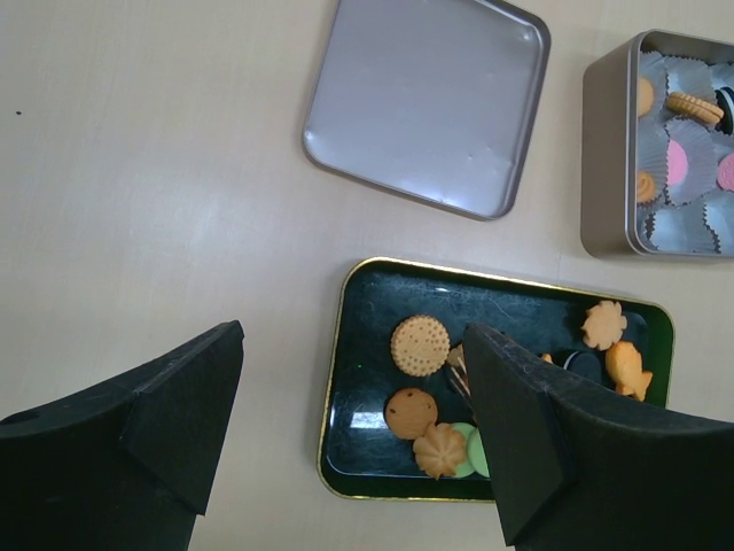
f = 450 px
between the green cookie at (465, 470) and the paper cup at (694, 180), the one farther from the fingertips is the paper cup.
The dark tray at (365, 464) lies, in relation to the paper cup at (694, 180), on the left side of it in the image.
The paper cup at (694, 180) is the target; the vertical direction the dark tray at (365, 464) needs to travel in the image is up.
